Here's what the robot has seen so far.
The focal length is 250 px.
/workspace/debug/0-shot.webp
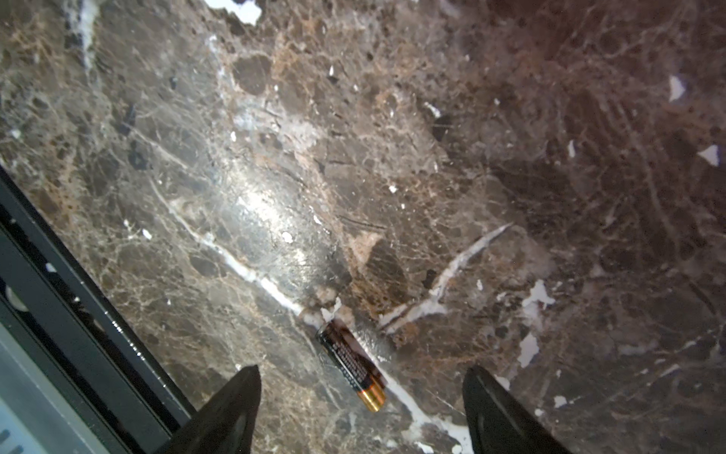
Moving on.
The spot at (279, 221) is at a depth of 5 inches.
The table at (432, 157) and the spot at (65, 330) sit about 8 inches from each other.
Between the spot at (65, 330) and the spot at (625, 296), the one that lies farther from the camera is the spot at (65, 330).
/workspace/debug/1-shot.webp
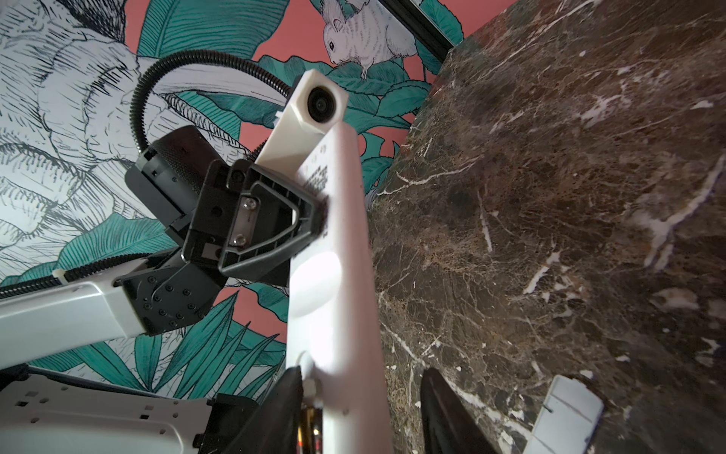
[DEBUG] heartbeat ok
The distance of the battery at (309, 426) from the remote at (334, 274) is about 2 inches.
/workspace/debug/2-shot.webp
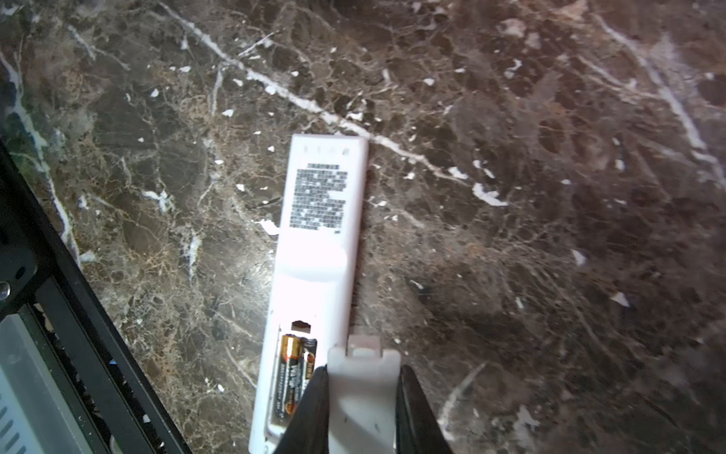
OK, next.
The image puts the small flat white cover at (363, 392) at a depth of 3 inches.
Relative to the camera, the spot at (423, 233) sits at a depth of 6 inches.
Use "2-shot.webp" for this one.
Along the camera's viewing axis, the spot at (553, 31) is 6 inches out.
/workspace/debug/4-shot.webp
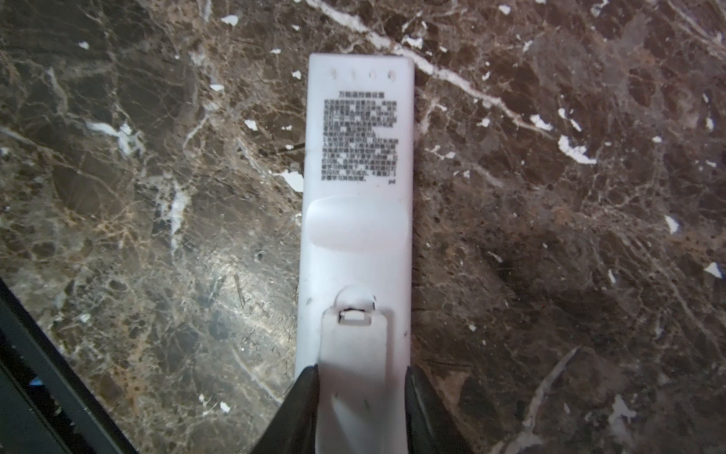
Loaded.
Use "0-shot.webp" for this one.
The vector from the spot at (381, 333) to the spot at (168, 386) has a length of 5 inches.
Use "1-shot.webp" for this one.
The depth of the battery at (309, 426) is 3 inches.
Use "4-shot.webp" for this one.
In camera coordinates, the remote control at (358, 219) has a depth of 4 inches.
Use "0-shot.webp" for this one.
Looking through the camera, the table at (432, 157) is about 4 inches away.
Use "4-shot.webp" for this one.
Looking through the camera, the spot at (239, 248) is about 5 inches away.
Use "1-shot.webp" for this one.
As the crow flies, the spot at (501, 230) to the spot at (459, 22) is 21 inches.
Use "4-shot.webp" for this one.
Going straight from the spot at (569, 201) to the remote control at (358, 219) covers 4 inches.
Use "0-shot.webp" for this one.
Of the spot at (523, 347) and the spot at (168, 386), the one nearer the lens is the spot at (523, 347).
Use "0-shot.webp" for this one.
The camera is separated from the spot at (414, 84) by 4 inches.
